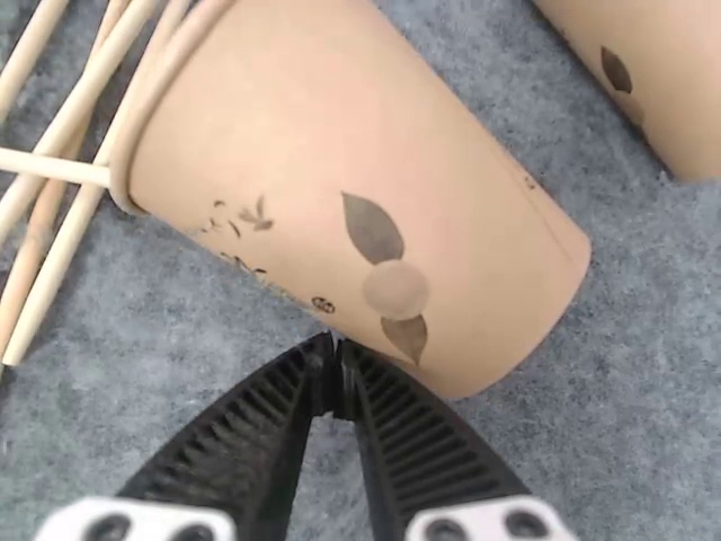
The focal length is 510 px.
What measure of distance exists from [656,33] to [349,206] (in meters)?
0.10

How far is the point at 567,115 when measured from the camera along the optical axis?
0.17 m

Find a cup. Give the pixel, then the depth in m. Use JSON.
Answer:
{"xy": [339, 192], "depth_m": 0.103}

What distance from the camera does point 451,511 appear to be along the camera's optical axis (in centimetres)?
7.6

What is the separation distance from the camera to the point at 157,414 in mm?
138

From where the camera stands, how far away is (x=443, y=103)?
106mm

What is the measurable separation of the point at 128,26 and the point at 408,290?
4.67 inches

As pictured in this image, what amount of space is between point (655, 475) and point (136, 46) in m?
0.20

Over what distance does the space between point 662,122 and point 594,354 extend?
0.232 ft

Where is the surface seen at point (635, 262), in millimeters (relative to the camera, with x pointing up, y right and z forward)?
(3, 86, 166)

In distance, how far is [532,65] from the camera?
17.5 centimetres

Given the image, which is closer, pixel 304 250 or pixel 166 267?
pixel 304 250

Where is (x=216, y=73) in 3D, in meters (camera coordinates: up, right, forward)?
(0.037, -0.029, 0.096)

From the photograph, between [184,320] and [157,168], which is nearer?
[157,168]

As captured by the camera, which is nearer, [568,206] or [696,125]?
[696,125]

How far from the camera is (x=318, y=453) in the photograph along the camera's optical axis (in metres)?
0.14

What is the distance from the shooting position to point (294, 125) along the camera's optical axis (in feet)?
0.33

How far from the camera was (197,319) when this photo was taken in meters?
0.14
